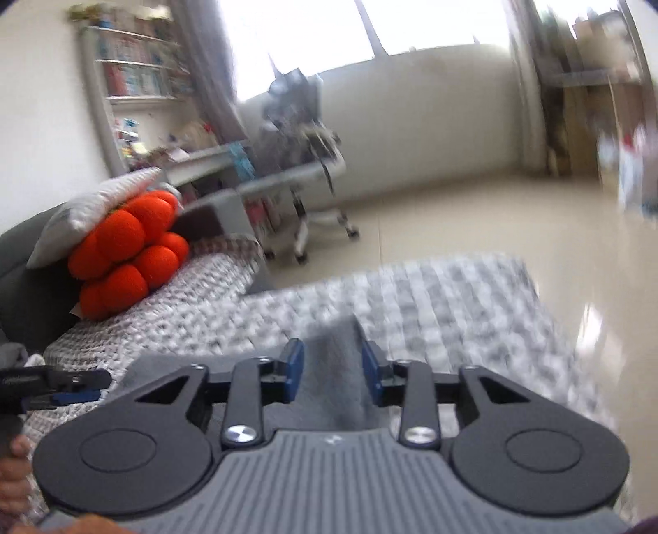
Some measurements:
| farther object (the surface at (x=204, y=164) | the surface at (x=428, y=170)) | The surface at (x=428, y=170) |
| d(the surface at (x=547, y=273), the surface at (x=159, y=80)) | 2.41 meters |
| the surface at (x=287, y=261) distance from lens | 1.70 meters |
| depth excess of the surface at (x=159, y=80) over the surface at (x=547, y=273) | 0.60 meters |
